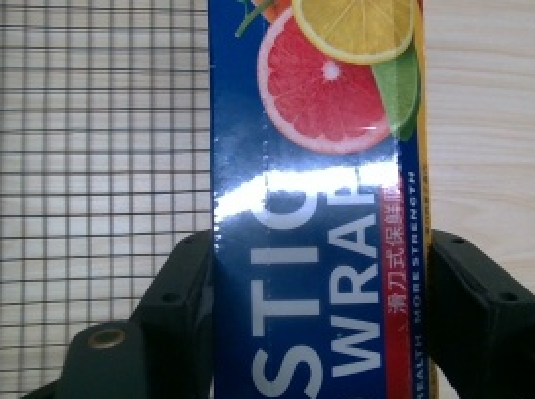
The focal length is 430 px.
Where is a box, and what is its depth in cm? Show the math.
Position in the image: (324, 392)
Endpoints: (214, 235), (428, 233)
Apparent span = sqrt((428 - 214)^2 + (235 - 233)^2) = 214 px
Real span: about 4.4 cm
Distance from the camera = focal length * real span / apparent span = 430 * 4.4 / 214 = 8.8 cm
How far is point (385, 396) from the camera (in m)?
0.084
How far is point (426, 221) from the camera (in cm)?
8.8
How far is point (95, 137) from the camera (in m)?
0.261
